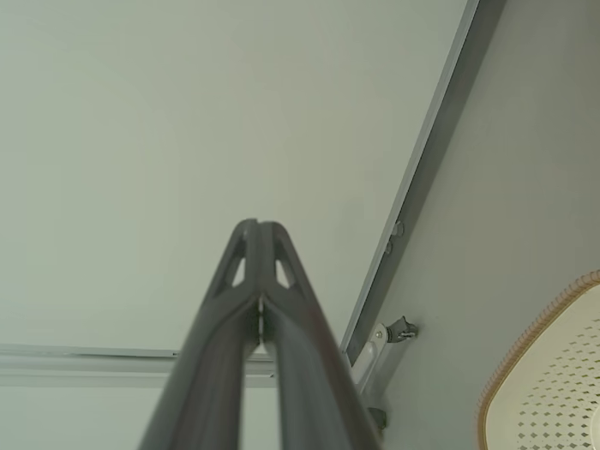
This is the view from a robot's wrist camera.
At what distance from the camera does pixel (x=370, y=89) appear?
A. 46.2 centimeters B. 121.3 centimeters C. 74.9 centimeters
C
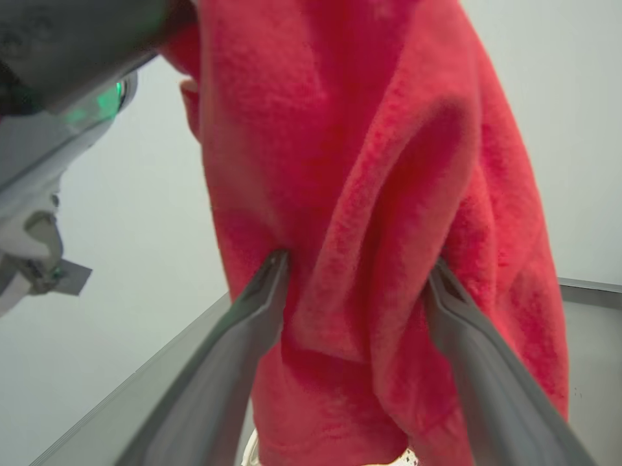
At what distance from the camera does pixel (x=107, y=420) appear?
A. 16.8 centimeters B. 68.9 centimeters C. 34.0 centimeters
B
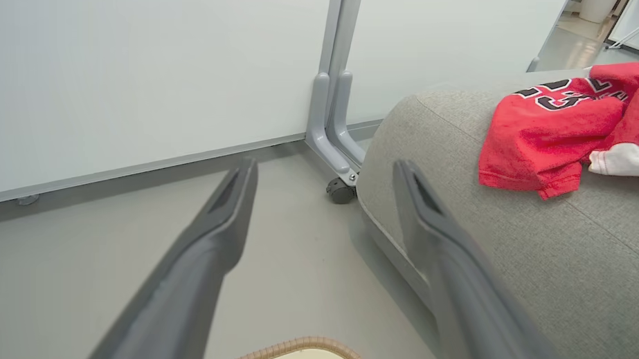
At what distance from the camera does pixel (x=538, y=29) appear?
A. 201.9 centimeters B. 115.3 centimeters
B
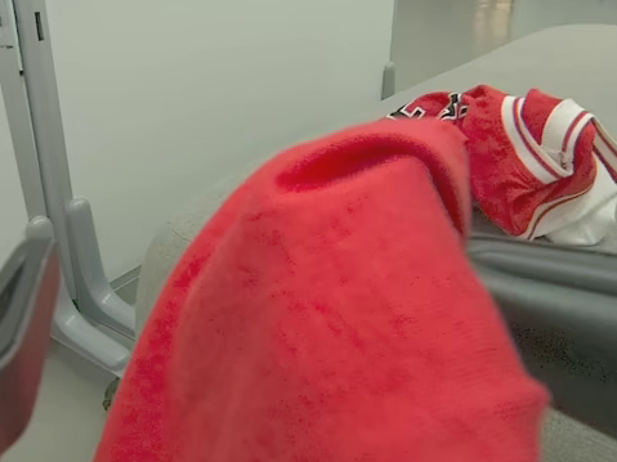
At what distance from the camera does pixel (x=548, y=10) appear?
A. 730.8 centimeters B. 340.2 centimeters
B
